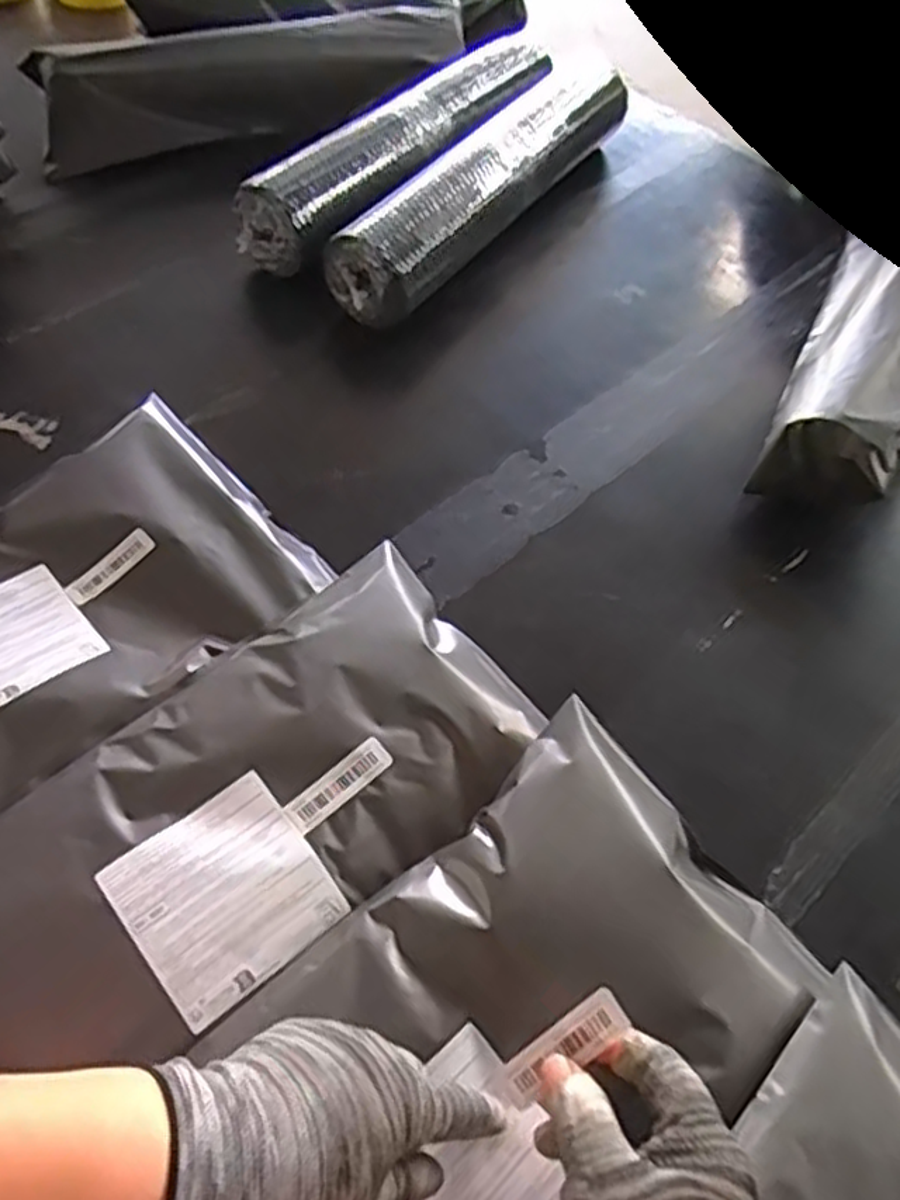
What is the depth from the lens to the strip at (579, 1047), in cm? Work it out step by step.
Edges: (508, 1095), (620, 1005)
Actual size across the line of sight ≈ 6.5 cm
Apparent size = √((620 − 508)² + (1095 − 1005)²) = 144 px
Focal length ≈ 870 px
Distance = focal length × actual size / apparent size = 870 × 6.5 / 144 = 39.3 cm
